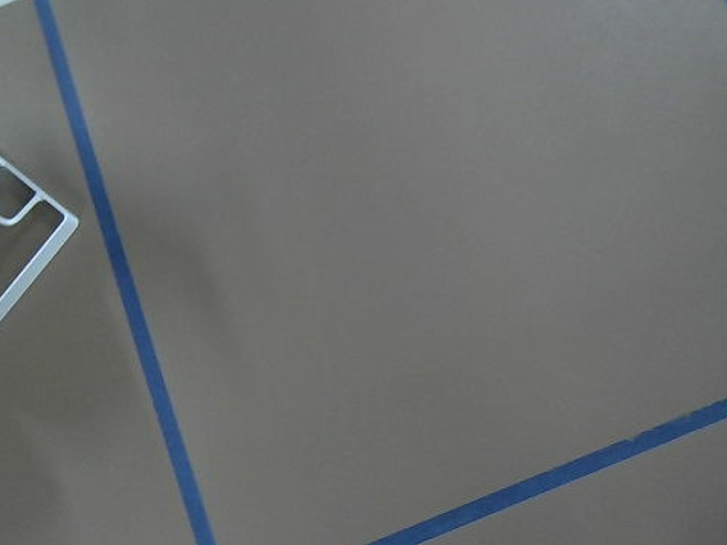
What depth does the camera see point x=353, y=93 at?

About 47.1 centimeters.

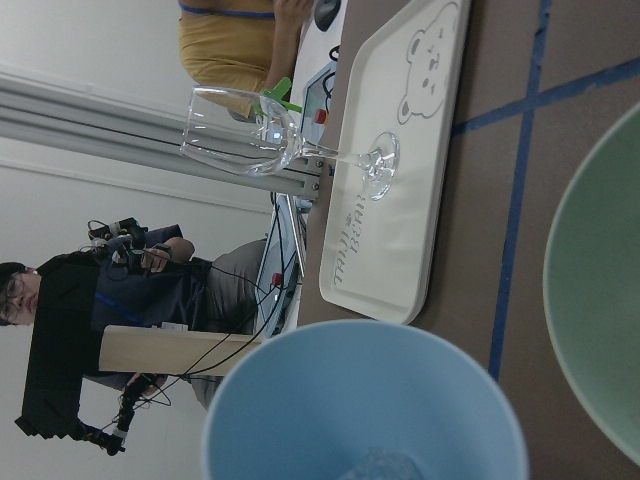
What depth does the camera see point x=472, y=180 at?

About 33.7 centimeters.

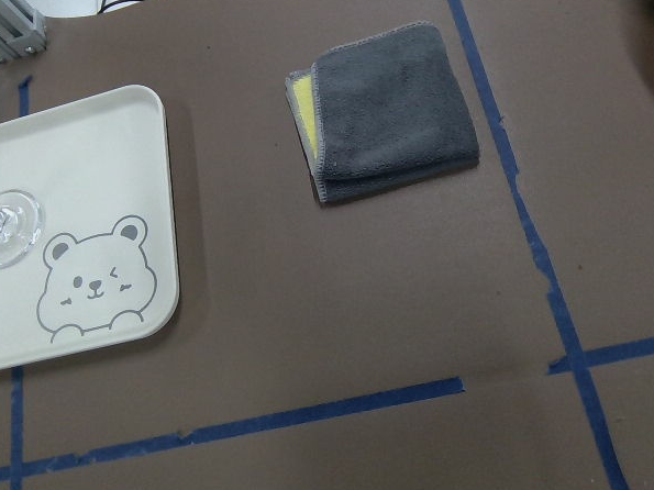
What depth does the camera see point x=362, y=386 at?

About 33.9 centimeters.

